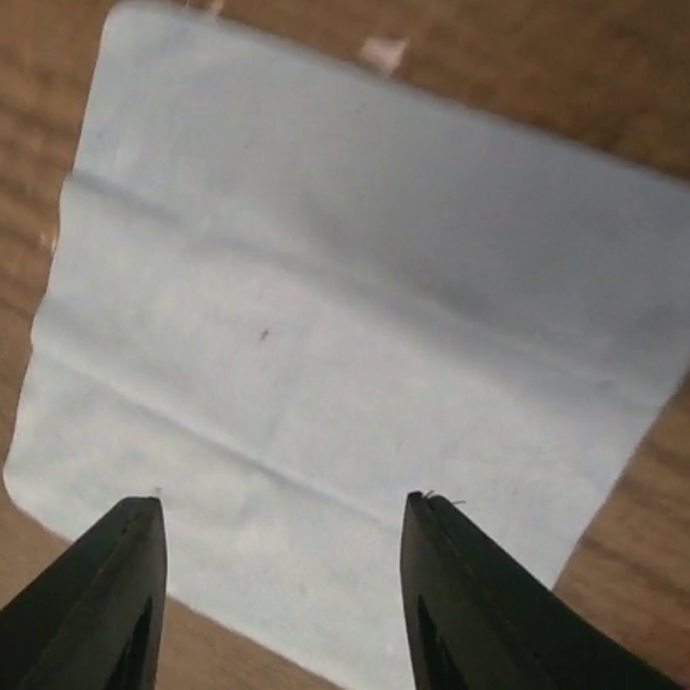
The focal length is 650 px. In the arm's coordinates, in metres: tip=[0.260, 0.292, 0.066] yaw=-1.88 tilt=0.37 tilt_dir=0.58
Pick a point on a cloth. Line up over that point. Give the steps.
Cloth: pixel (377, 335)
Going straight down, the gripper lands at: (350, 407)
Error right in the picture ≈ 0.005 m
Error up in the picture ≈ 0.016 m
Picture right, in the arm's axes = (cos(yaw), sin(yaw)) = (cos(-1.88), sin(-1.88)) = (-0.304, -0.953)
Picture up, in the arm's axes = (-sin(yaw), cos(yaw)) = (0.953, -0.304)
Move = error right * picture right + error up * picture up = 0.005 * (-0.304, -0.953) + 0.016 * (0.953, -0.304) = (0.014, -0.010) m
Goal = tip + move = (0.260, 0.292) + (0.014, -0.010) = (0.274, 0.282) m
Length of the move = sqrt(0.014^2 + (-0.010)^2) = 0.017 m
Lined up already (within 0.02 m)? 0.017 < 0.02, so yes
